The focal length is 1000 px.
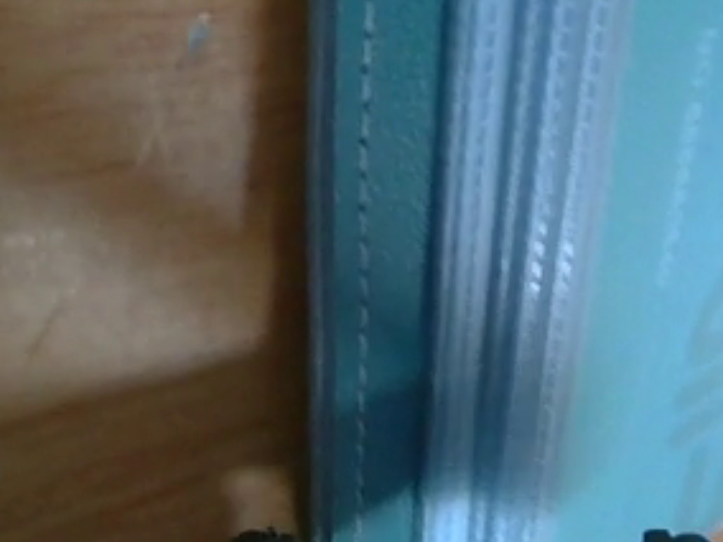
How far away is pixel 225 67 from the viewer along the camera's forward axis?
3.06 inches

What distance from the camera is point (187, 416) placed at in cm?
9.0

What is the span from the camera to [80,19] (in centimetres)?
7.0

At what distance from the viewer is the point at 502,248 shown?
0.284ft

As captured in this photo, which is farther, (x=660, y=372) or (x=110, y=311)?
(x=660, y=372)

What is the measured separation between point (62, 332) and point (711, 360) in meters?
0.074

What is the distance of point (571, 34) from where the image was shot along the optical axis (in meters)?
0.079

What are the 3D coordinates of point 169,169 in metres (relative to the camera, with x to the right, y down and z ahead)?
(-0.015, -0.008, 0.079)

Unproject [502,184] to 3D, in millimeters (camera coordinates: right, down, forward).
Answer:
(12, -7, 84)

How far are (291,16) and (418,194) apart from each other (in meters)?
0.018

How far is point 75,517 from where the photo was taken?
0.087 meters

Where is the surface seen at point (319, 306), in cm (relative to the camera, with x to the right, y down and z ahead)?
(-0.3, 0.3, 8.6)

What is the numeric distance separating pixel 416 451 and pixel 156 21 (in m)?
0.047

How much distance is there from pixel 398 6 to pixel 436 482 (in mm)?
46

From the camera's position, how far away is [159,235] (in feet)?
0.264

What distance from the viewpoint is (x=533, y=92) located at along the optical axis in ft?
0.265

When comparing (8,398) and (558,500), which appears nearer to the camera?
(8,398)

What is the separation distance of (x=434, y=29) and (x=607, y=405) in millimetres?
45

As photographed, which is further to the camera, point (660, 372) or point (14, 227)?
point (660, 372)

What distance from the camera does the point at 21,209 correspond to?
7.3cm
